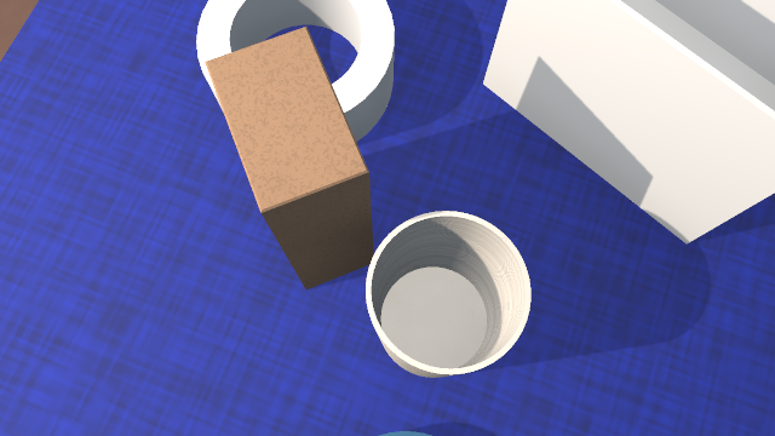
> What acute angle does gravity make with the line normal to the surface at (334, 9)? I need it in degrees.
About 90 deg.
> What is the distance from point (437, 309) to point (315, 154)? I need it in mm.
About 161mm.
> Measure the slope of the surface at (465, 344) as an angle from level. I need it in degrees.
About 0 deg.
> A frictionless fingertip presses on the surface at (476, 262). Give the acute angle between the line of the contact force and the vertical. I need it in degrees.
About 87 deg.
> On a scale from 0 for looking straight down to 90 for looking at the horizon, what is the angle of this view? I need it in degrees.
About 17 deg.
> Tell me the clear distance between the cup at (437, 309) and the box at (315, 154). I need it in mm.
About 11mm.
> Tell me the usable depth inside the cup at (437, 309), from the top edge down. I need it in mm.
About 88mm.
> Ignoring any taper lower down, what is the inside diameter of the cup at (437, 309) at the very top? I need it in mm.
About 68mm.
